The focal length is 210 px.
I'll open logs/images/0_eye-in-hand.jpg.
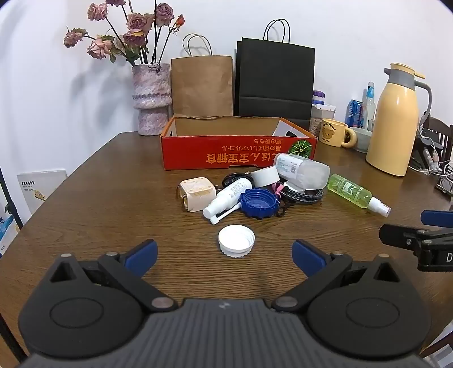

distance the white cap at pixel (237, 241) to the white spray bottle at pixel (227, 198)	77 mm
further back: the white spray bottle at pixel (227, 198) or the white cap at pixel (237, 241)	the white spray bottle
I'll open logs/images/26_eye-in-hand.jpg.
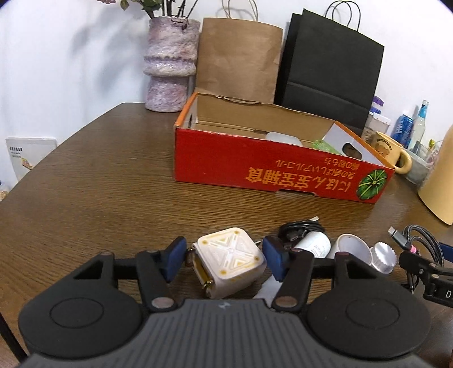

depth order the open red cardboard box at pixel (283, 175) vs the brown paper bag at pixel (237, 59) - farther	the brown paper bag
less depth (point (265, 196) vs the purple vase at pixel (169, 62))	point (265, 196)
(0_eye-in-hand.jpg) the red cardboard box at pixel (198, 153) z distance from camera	404 mm
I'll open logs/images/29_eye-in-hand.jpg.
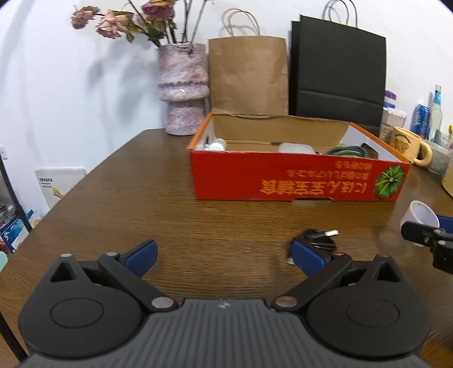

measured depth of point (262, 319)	52 mm
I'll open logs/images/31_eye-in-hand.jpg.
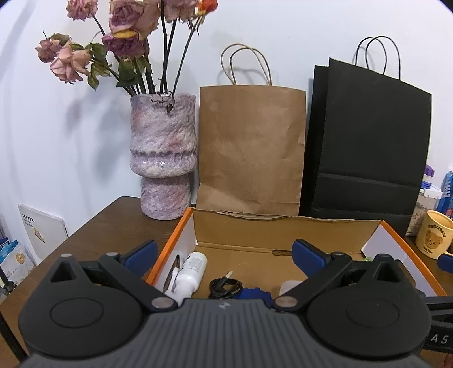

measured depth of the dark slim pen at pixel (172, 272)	222 mm
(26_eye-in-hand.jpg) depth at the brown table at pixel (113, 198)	213 mm
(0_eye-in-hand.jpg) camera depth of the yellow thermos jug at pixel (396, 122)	392 mm
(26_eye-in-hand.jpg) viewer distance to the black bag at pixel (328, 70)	408 mm
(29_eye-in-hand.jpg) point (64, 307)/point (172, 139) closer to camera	point (64, 307)
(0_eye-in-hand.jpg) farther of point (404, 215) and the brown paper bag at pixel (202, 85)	the brown paper bag at pixel (202, 85)
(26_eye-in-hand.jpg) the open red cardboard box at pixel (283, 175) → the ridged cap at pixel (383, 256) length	154 mm
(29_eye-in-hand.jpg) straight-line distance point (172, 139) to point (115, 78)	331 mm
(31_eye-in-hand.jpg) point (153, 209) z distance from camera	397 mm
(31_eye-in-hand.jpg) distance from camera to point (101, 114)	462 mm
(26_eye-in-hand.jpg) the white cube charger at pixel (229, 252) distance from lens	138 mm
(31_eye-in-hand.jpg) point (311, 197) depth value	354 mm
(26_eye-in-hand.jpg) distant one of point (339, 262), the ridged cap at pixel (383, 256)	the ridged cap at pixel (383, 256)
